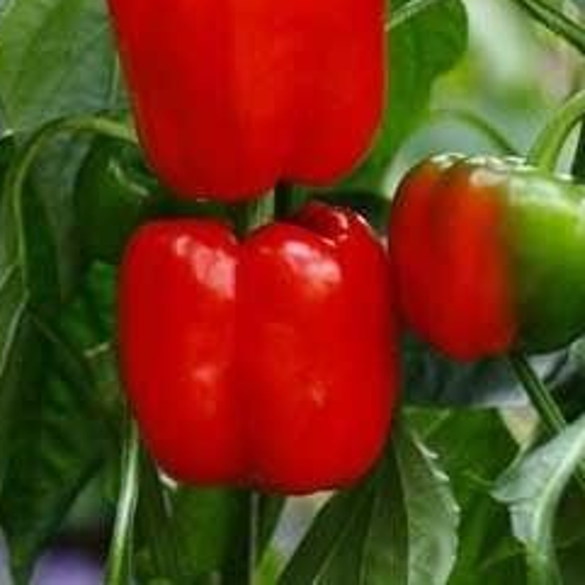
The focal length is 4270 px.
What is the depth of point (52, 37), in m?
1.405
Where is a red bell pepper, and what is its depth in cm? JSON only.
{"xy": [251, 49], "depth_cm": 128.5}
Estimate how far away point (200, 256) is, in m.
1.308
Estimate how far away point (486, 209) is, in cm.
127.6
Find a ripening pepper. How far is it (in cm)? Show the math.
Pixel: (260, 350)
Edges: (129, 246), (382, 447)
Apparent size = √((382 - 129)² + (447 - 246)²) = 323 px
Actual size ≈ 9.9 cm
Depth = focal length × actual size / apparent size = 4270 × 9.9 / 323 = 130.9 cm
